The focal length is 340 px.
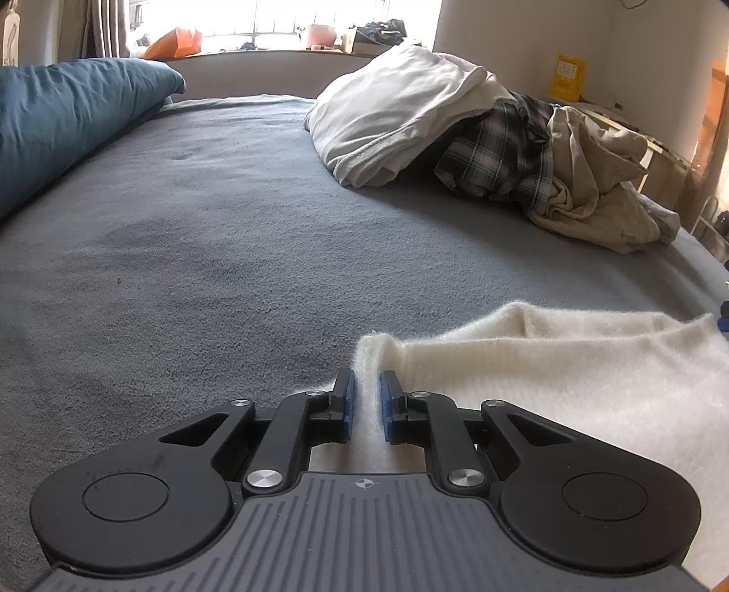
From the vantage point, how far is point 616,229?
1.115ft

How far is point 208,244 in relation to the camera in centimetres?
25.2

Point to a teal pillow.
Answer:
[69, 123]

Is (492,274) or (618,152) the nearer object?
(492,274)

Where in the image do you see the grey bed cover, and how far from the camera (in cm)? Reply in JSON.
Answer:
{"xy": [205, 251], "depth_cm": 24.5}

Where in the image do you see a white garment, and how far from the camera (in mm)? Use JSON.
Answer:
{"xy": [401, 114], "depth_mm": 342}

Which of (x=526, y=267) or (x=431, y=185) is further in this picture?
(x=431, y=185)

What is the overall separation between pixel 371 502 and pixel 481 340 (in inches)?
5.34

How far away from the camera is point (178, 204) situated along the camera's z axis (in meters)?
0.297

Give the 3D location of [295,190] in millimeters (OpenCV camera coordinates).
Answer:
(-73, -114, 338)

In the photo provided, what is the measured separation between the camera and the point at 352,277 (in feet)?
0.791

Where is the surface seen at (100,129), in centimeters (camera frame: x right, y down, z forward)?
(-44.0, -28.5, 38.5)

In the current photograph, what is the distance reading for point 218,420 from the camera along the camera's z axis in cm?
8.5

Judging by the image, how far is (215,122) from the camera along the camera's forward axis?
0.549 m

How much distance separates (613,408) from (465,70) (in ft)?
1.421

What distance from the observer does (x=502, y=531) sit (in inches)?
1.80

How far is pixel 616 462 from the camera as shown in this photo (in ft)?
0.178

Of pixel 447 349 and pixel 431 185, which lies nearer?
pixel 447 349

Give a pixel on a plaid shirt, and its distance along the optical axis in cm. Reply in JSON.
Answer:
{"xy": [497, 155], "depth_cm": 33.6}

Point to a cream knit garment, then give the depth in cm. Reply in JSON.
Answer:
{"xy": [570, 364], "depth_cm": 17.1}

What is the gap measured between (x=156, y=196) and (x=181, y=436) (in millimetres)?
329

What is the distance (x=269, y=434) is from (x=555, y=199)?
15.50 inches
